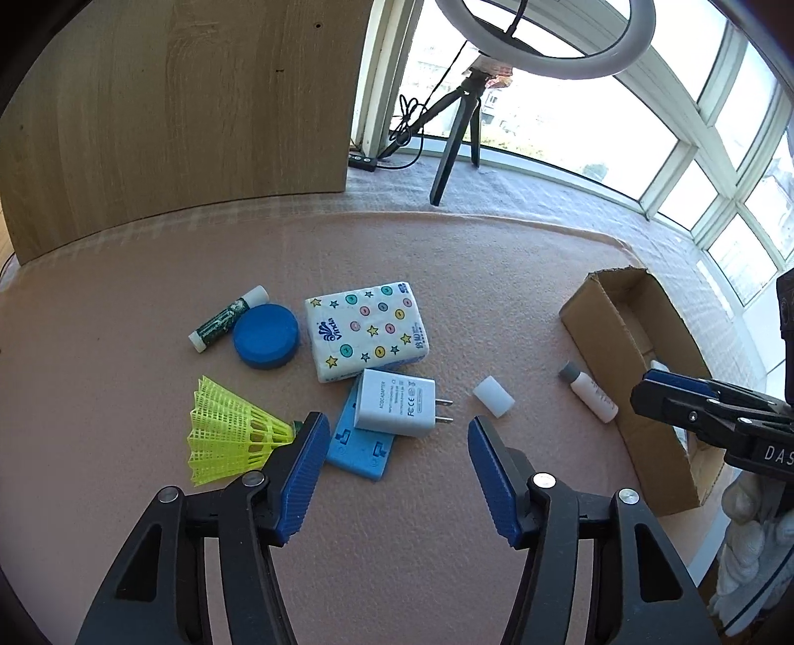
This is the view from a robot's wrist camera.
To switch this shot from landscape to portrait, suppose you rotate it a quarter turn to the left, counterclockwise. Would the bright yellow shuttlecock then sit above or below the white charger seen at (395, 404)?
Below

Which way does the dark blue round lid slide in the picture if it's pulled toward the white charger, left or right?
Right

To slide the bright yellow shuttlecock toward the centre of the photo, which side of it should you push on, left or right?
Left

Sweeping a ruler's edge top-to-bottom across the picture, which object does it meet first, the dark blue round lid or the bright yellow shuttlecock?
The dark blue round lid

